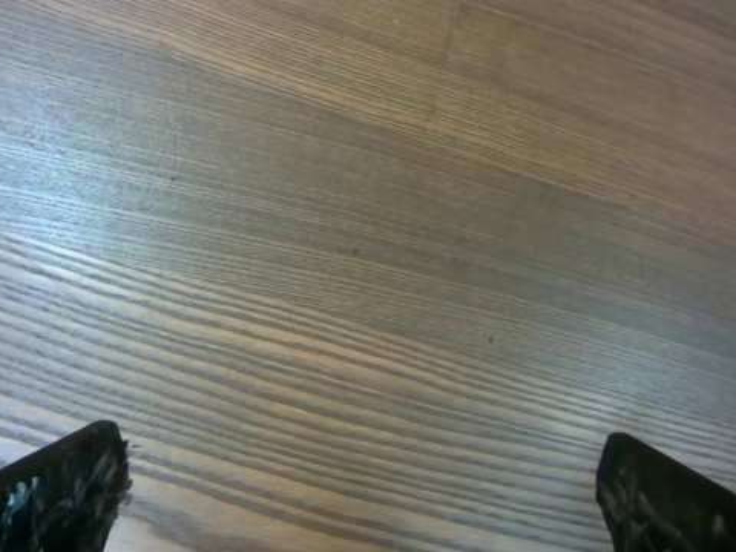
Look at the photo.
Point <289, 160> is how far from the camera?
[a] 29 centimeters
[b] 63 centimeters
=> [a] 29 centimeters
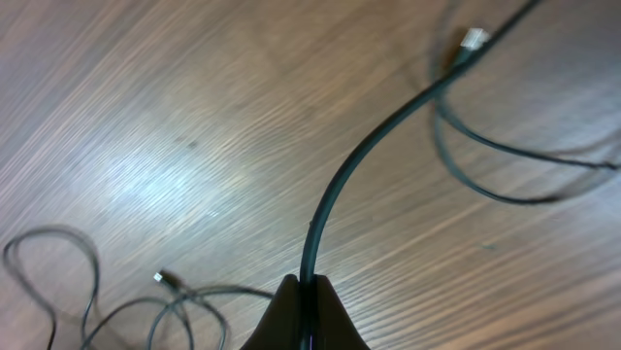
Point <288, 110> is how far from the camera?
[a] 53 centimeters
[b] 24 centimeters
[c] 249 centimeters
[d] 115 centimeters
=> [b] 24 centimeters
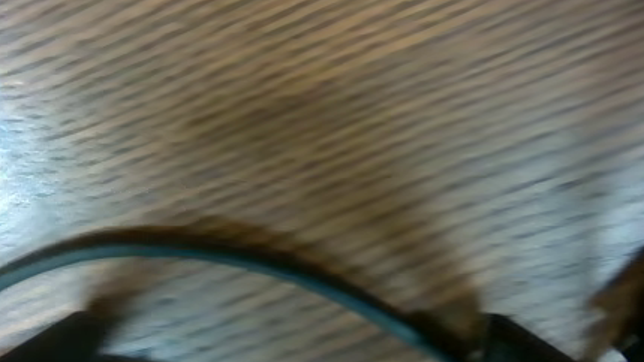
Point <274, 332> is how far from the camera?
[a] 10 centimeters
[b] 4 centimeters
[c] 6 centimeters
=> [a] 10 centimeters
